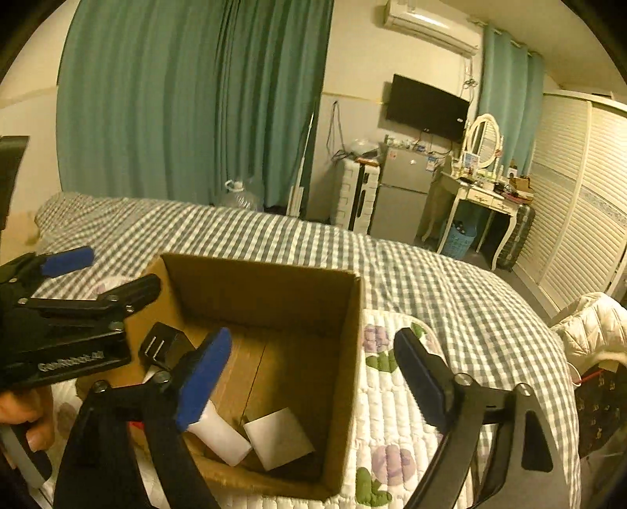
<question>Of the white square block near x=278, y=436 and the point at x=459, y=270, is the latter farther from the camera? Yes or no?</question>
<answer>yes</answer>
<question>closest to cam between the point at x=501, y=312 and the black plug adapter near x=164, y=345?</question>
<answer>the black plug adapter near x=164, y=345</answer>
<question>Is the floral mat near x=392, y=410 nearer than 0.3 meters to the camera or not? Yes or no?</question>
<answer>yes</answer>
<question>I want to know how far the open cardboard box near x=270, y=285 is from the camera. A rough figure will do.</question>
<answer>0.24 meters</answer>
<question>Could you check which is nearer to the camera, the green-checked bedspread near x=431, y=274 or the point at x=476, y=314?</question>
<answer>the point at x=476, y=314</answer>
